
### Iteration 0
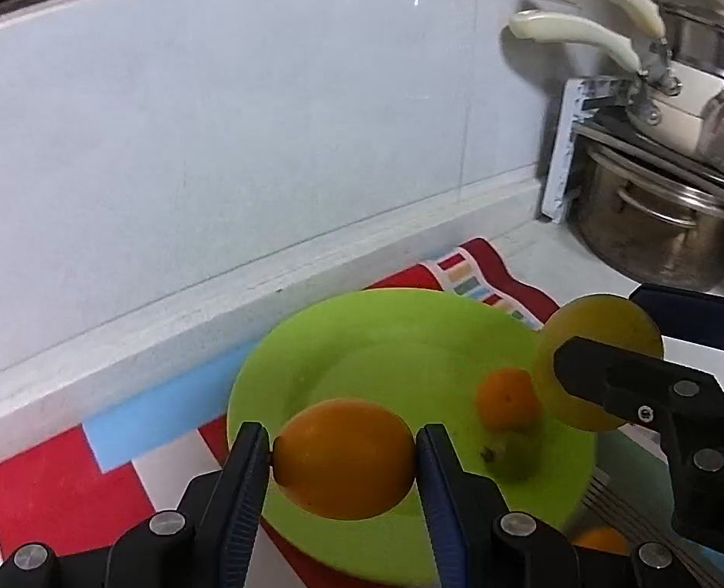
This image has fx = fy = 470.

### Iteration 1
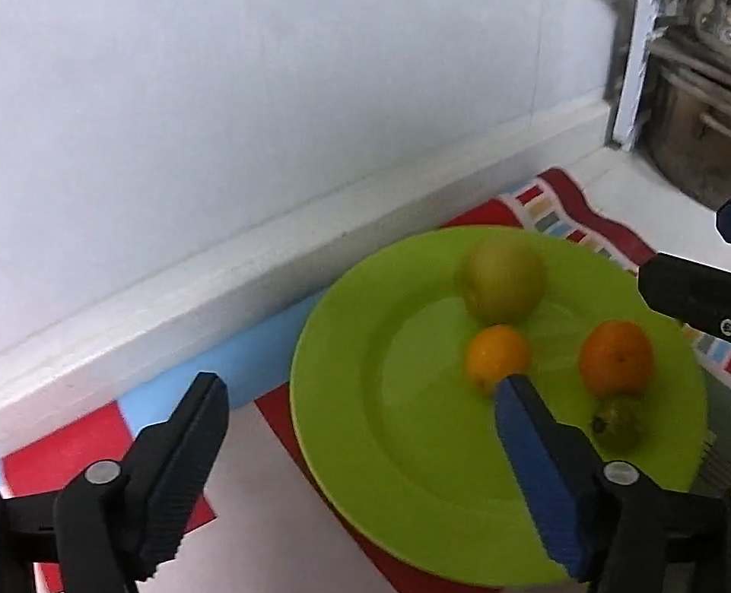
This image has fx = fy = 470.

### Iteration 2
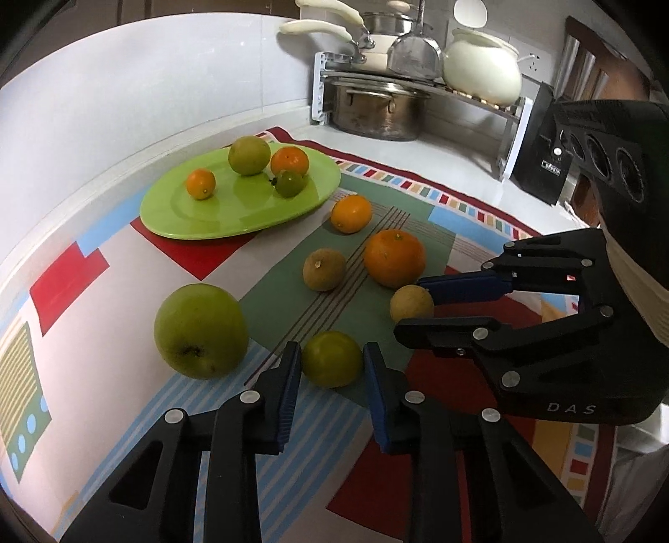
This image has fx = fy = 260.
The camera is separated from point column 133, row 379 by 4.5 in.
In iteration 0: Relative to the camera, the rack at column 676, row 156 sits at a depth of 13.9 in.
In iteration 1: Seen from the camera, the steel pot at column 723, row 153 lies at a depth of 11.9 in.
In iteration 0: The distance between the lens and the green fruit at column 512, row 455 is 9.2 in.
